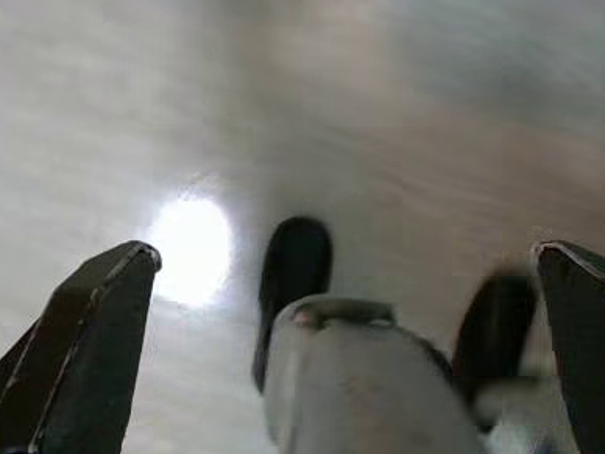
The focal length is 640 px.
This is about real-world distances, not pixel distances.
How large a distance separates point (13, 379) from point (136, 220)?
55.9 centimetres

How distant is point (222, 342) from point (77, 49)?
324mm

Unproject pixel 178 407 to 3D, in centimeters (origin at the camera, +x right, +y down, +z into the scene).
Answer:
(-12.9, 18.8, 67.1)

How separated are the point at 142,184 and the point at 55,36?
158 mm

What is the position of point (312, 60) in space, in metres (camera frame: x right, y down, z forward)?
(0.010, -0.164, 0.613)

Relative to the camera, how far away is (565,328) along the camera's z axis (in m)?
0.102

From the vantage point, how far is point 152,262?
109 millimetres

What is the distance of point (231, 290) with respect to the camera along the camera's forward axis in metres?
0.659

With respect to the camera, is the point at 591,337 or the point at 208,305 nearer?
the point at 591,337

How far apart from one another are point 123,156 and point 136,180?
0.025m

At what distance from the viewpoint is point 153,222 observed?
2.050 feet

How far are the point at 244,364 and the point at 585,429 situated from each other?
1.973 feet

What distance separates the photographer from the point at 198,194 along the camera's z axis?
62.3cm

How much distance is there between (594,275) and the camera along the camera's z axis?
0.092 metres

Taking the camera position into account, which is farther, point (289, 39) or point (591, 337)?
point (289, 39)

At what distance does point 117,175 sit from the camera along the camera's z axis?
0.609 m

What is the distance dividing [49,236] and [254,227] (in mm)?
199

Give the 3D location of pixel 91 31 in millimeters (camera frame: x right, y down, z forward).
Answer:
(-197, -182, 584)

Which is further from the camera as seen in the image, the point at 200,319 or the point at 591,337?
the point at 200,319

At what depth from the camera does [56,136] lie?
597mm

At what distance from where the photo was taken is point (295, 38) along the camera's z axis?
1.993ft
